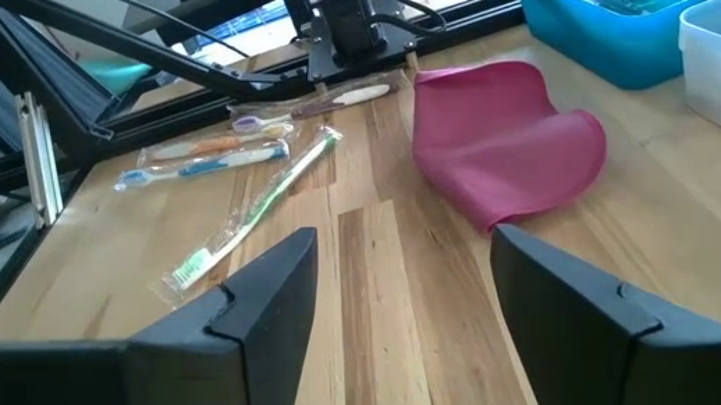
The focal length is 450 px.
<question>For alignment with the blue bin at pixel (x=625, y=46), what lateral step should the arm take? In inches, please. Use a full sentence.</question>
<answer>The horizontal offset in the image from the tool tip to the blue bin at pixel (x=625, y=46) is 7.1 inches right.</answer>
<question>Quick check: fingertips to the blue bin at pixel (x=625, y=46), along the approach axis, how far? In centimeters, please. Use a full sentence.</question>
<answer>The axial distance from the jaws to the blue bin at pixel (x=625, y=46) is 24.9 centimeters.</answer>
